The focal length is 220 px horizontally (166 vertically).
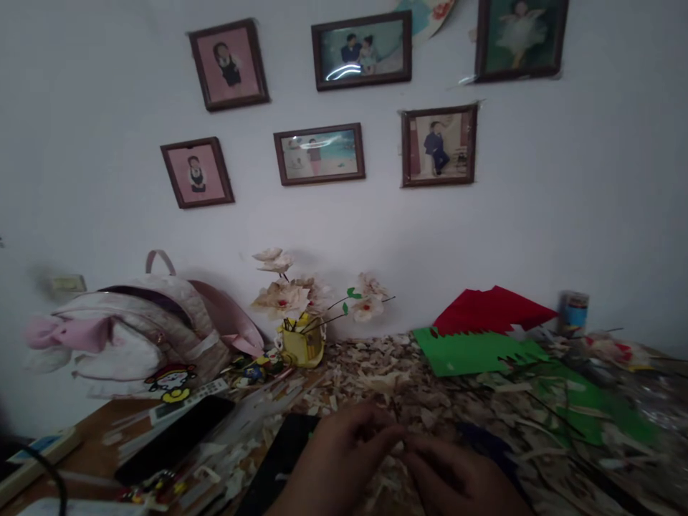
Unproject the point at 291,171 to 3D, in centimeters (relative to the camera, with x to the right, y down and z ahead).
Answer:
(-12.7, -27.6, 53.2)

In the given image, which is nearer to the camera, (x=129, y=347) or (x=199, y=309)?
(x=129, y=347)

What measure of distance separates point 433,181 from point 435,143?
0.103m

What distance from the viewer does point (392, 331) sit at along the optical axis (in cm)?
61.2

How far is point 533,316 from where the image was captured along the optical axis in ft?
1.878

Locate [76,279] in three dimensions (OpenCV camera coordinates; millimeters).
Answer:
(-821, 88, 675)

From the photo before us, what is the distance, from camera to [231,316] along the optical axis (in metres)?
0.637

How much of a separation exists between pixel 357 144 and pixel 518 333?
73.4cm

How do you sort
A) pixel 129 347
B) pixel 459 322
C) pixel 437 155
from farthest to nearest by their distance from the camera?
1. pixel 459 322
2. pixel 437 155
3. pixel 129 347

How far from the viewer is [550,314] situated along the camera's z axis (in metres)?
0.564

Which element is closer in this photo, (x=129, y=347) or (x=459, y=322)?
(x=129, y=347)

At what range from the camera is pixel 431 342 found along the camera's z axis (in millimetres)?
539

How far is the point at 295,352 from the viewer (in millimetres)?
519

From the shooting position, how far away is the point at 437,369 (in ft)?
1.537

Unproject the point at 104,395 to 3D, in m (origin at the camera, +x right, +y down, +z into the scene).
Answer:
(-0.437, 0.333, 0.406)

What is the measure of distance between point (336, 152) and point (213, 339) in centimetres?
63.6

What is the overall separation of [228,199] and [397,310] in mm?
583

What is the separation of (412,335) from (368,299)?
8.70 inches

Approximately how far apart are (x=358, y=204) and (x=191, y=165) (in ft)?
1.446

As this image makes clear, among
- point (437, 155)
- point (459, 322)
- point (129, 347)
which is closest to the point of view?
point (129, 347)

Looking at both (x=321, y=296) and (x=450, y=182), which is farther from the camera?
(x=450, y=182)

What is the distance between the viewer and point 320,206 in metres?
0.544

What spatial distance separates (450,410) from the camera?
0.397 m
